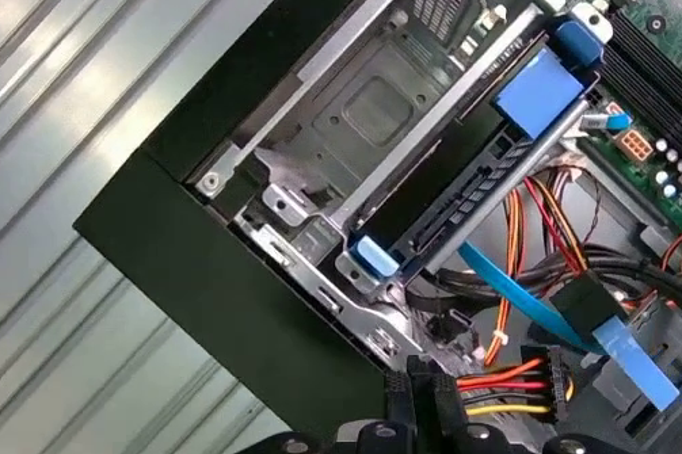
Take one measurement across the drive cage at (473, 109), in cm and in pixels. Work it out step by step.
True span ≈ 13.8 cm
Opposite edges: (304, 291), (569, 7)
Span in the image = √((569 − 304)² + (291 − 7)²) = 388 px
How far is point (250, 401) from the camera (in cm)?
35.2
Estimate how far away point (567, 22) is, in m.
0.185
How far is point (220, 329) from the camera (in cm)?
17.7
